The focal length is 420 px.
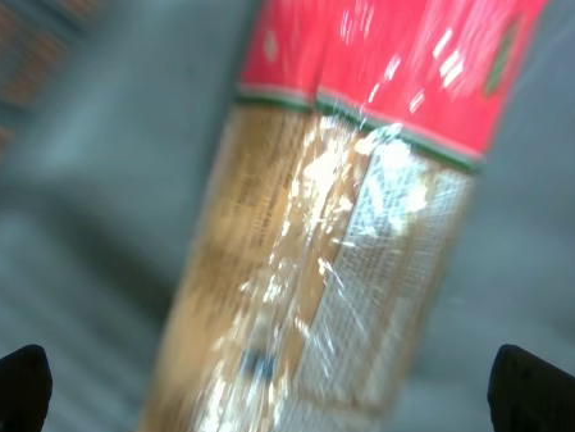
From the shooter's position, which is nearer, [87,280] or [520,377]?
[520,377]

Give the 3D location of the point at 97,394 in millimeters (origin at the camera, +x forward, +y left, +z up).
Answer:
(167, 79, -74)

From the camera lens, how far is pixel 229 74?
15.6cm

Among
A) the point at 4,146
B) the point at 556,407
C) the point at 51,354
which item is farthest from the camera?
the point at 51,354

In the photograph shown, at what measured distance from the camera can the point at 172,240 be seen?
16.1 centimetres

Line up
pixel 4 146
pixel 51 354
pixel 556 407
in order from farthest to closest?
1. pixel 51 354
2. pixel 4 146
3. pixel 556 407

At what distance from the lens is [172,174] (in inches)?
6.28

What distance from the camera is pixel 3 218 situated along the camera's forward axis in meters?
0.16

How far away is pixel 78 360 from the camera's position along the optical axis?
0.17 metres

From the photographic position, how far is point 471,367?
0.16 m

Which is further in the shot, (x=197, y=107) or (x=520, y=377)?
(x=197, y=107)

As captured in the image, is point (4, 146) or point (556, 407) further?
point (4, 146)

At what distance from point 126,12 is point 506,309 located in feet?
0.58

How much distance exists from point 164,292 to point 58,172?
2.50 inches

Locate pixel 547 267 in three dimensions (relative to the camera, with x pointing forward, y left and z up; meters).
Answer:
(0.156, -0.094, -0.019)

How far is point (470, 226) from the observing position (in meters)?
0.16

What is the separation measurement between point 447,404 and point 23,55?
0.20 m

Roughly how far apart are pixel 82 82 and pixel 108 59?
13 millimetres

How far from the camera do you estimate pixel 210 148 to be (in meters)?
0.16

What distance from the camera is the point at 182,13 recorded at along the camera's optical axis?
0.506ft

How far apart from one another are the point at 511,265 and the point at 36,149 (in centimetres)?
18.4

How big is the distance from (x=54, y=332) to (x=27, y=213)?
0.05 metres

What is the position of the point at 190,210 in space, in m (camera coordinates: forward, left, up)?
(0.160, 0.038, 0.002)
